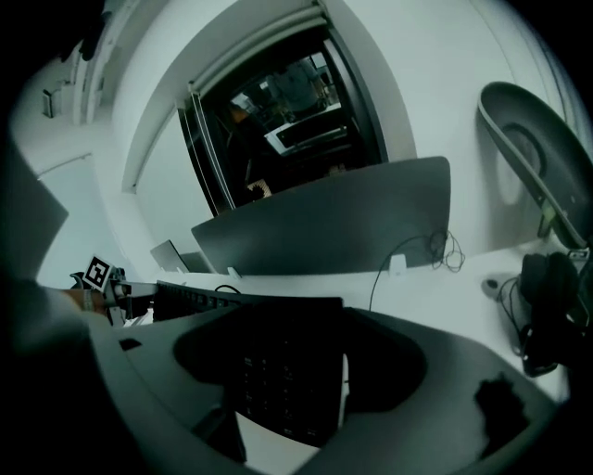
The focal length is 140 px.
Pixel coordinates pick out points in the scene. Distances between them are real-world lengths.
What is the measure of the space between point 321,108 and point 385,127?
0.357 meters

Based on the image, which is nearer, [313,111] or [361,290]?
[361,290]

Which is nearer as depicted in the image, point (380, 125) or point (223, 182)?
point (380, 125)

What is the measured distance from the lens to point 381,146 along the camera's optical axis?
16.54 inches

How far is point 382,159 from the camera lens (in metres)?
0.440

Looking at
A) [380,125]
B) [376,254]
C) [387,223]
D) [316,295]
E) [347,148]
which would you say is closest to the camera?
[387,223]

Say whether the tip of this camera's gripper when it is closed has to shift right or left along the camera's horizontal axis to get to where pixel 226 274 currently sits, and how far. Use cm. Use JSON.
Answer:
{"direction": "left", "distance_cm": 31.2}

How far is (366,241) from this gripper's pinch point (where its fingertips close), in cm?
25.0

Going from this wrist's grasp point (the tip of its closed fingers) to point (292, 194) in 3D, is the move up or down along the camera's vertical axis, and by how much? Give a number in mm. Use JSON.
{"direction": "up", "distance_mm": 146}

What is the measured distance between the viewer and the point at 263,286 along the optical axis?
444mm

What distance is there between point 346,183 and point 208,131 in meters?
0.754

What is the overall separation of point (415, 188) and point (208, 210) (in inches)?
34.40

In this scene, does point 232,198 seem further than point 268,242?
Yes

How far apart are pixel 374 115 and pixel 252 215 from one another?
55.8cm

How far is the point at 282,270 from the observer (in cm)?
43.7

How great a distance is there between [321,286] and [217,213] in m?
0.687

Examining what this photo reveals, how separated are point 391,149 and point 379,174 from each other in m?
0.291

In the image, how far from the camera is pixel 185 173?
2.087 ft

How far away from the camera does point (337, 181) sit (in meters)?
0.251

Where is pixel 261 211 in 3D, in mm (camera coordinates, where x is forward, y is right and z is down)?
(343, -92, -64)

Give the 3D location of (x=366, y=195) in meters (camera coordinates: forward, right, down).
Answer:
(0.246, 0.130, -0.080)

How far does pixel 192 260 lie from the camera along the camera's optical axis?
3.318 feet

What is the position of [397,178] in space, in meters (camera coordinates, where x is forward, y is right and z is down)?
(0.210, 0.180, -0.106)

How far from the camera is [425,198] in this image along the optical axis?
0.674 feet

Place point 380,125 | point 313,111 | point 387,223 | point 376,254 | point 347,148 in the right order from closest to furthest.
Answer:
point 387,223 → point 376,254 → point 380,125 → point 313,111 → point 347,148

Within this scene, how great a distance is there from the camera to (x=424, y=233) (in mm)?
236

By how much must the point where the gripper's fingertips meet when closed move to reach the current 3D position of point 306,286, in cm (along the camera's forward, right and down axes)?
(27.7, 2.9, 8.6)
